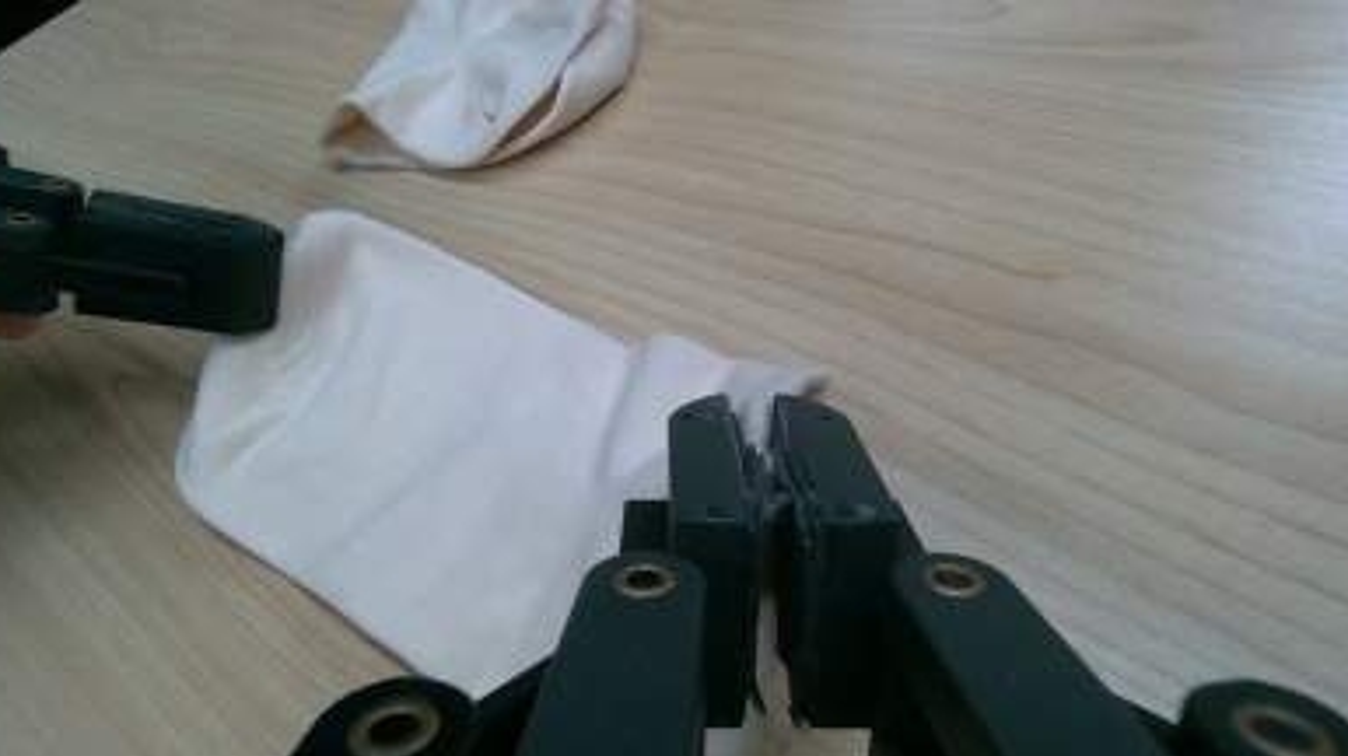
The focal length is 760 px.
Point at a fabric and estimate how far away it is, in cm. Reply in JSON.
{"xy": [498, 68], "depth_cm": 23.0}
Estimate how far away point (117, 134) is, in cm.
28.8
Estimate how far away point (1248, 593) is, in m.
0.121
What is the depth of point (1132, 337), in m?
0.151
